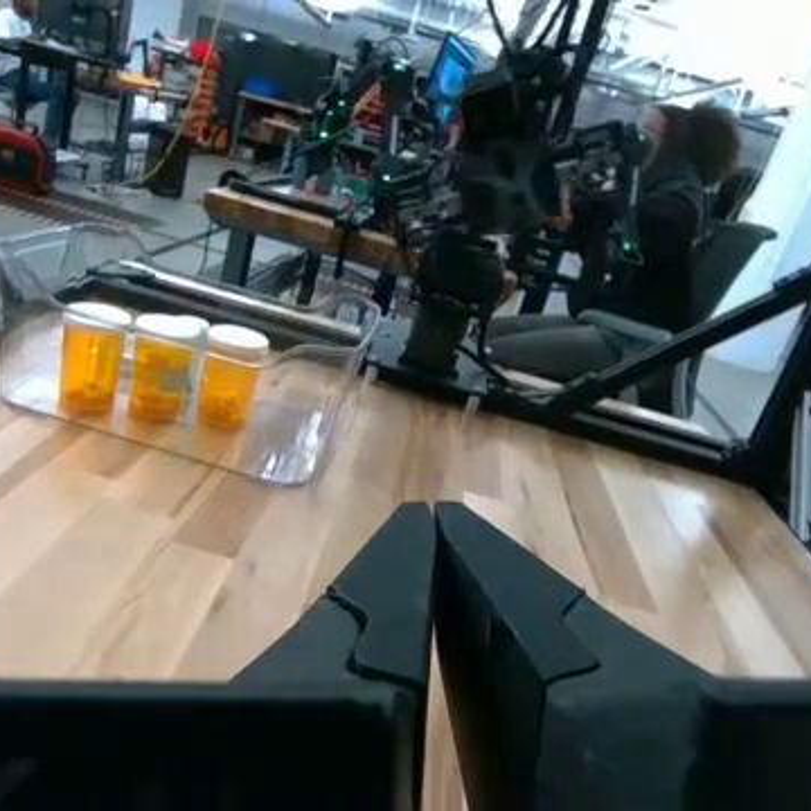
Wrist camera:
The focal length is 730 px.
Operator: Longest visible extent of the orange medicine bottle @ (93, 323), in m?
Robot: 0.080 m.
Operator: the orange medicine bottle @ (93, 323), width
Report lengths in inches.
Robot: It's about 1.6 in across.
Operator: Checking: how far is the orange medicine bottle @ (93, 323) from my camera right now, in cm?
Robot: About 49.7 cm from the camera.
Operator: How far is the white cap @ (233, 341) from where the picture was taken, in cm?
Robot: I'd estimate 53.4 cm.
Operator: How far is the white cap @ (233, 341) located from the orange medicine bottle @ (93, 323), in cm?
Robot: Somewhere around 9.6 cm.
